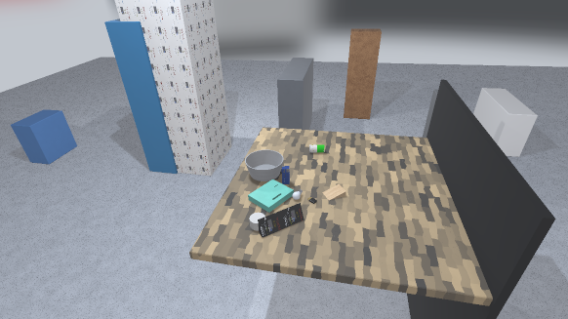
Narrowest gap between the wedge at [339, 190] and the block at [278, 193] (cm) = 9.8
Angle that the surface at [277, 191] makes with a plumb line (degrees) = 89
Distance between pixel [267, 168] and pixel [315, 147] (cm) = 22.1
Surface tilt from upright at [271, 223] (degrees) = 24
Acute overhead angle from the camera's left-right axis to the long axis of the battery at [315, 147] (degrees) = 2
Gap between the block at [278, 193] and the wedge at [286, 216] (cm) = 6.2
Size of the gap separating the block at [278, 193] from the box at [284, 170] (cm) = 1.9
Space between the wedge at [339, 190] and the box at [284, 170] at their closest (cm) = 12.1
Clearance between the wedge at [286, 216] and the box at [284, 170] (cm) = 16.6
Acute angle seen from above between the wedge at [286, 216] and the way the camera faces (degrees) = 61
